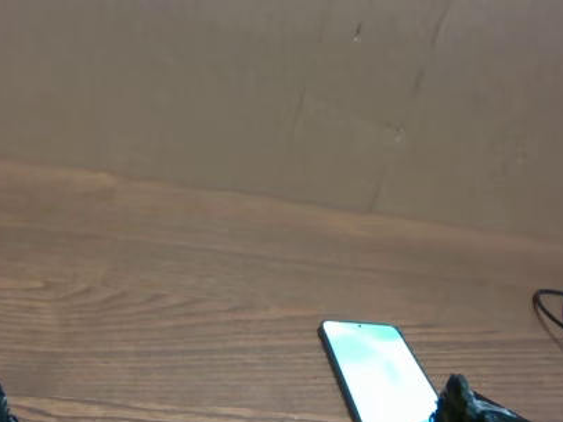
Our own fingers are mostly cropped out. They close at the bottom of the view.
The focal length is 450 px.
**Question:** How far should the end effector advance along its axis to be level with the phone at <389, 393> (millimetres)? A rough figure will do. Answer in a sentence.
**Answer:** I'd say 183 millimetres.

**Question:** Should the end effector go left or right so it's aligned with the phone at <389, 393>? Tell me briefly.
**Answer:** Right, as far as I can tell.

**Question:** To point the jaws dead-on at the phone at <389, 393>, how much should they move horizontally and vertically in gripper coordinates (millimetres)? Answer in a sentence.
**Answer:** The gripper should go 120 millimetres to the right and 172 millimetres down.

